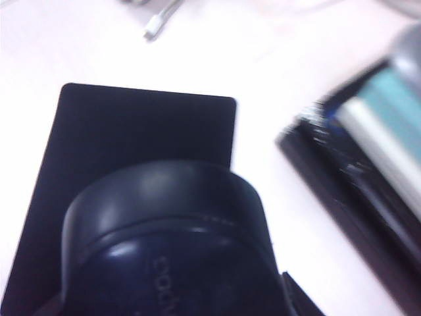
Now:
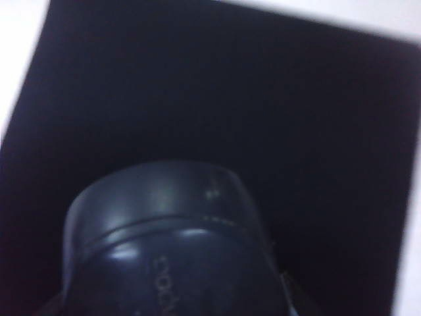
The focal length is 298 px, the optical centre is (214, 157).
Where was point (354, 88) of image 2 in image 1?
[210, 124]
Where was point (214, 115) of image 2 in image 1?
[145, 144]
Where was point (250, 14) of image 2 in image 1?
[160, 96]
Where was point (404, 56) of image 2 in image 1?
[233, 106]
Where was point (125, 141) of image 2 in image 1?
[104, 161]
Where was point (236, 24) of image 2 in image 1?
[154, 101]
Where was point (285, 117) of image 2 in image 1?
[179, 140]
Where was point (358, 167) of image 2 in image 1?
[213, 159]
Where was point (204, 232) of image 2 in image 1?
moved
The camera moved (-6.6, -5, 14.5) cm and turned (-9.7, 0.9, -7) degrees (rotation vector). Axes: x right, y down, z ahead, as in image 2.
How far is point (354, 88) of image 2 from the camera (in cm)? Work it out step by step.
In image 1: (210, 124)
Lens distortion: small
Corrected for the turn = (210, 124) rotated by (9.7, -0.9, 7) degrees = (212, 71)
Disparity in x = 212 - 354 = -142 px
Pixels from centre = 212 - 214 = -2 px
Depth = (focal length · move right - pixels from centre · move ahead) / disparity = (298 · (-6.6) - (-2) · 14.5) / (-142) = (-1966.8 - (-29)) / (-142) = -1937.8 / (-142) = 13.6 cm
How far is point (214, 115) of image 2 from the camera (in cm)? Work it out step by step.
In image 1: (145, 144)
Lens distortion: small
Corrected for the turn = (145, 144) rotated by (9.7, -0.9, 7) degrees = (144, 84)
Disparity in x = 144 - 214 = -70 px
Pixels from centre = 144 - 214 = -70 px
Depth = (focal length · move right - pixels from centre · move ahead) / disparity = (298 · (-6.6) - (-70) · 14.5) / (-70) = (-1966.8 - (-1015)) / (-70) = -951.8 / (-70) = 13.6 cm
